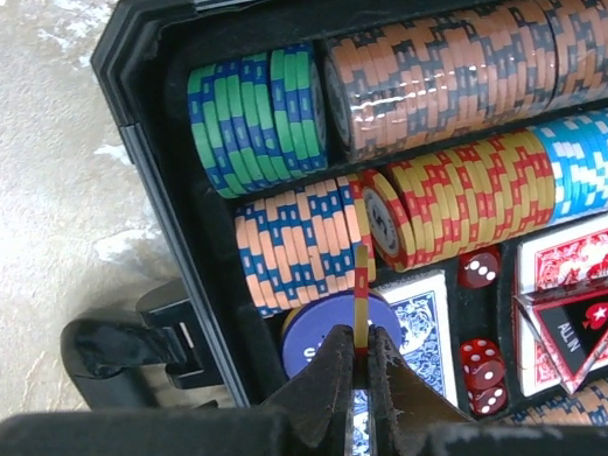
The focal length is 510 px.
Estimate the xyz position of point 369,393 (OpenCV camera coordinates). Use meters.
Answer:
(0.012, 0.030, 0.090)

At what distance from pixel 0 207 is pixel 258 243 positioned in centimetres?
9.2

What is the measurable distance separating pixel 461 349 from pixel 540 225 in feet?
0.277

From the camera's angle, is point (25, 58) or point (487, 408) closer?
point (25, 58)

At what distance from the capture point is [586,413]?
0.237 m

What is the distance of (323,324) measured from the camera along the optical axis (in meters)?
0.186

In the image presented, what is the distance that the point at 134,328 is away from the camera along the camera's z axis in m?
0.174

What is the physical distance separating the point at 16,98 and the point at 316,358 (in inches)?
5.13

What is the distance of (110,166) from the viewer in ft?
0.609

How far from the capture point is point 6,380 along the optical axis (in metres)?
0.211

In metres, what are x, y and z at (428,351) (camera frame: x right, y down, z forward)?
(0.054, 0.053, 0.211)

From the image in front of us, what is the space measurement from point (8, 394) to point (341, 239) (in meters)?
0.153

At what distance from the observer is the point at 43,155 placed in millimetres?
180

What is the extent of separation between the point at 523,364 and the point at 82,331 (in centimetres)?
19.0

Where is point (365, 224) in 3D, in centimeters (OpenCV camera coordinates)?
(2.0, -0.1, 16.3)

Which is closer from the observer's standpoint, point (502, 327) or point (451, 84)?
point (451, 84)

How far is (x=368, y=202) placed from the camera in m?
0.181

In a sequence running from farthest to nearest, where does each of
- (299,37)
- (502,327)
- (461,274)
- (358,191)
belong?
1. (502,327)
2. (461,274)
3. (358,191)
4. (299,37)

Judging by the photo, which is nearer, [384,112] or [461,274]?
[384,112]

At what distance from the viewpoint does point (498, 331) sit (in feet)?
0.754

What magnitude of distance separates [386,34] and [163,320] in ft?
0.360

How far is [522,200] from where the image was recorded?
168mm

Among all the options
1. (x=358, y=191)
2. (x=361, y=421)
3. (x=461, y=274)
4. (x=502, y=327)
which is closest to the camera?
(x=361, y=421)
